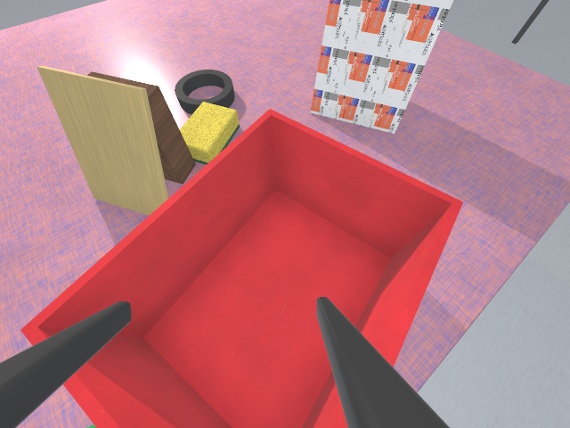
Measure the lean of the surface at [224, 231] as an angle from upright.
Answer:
0 deg
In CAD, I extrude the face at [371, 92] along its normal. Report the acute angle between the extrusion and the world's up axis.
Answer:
73 deg
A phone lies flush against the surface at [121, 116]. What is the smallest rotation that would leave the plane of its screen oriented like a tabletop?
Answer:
67 deg
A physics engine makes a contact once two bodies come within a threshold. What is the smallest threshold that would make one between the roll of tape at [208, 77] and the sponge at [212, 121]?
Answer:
0.6 centimetres
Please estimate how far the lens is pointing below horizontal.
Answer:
61 deg
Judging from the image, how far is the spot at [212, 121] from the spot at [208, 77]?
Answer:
14.9 centimetres
